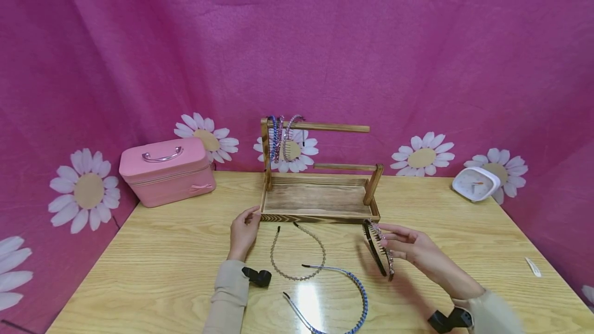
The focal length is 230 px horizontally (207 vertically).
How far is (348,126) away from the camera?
0.524m

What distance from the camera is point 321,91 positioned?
1.802 ft

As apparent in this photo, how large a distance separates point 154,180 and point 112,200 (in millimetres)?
94

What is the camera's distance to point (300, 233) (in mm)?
564

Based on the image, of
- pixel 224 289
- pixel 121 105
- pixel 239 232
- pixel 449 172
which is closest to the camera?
pixel 224 289

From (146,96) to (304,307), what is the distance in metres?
0.627

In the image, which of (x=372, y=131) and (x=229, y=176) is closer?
(x=372, y=131)

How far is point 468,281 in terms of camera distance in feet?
1.109

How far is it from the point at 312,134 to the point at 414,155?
0.312 metres

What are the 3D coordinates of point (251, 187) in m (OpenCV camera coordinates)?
(-0.125, 0.066, 0.687)

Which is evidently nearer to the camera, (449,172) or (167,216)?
(167,216)

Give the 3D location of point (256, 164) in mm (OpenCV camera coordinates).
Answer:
(-112, -8, 717)

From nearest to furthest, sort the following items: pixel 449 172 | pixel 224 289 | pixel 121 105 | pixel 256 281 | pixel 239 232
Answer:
pixel 224 289 → pixel 256 281 → pixel 239 232 → pixel 121 105 → pixel 449 172

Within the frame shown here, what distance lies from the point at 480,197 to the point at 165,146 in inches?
33.53

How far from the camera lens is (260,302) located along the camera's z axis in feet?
1.455

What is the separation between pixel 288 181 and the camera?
68.1 centimetres

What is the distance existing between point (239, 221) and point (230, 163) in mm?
253

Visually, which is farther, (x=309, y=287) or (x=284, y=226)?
(x=284, y=226)

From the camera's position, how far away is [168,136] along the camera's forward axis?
651 mm

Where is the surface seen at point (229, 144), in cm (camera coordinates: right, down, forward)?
(-17.7, -6.9, 64.5)

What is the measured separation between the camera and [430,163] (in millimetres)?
700

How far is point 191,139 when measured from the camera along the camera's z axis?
0.627 m

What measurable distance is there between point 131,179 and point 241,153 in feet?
0.895
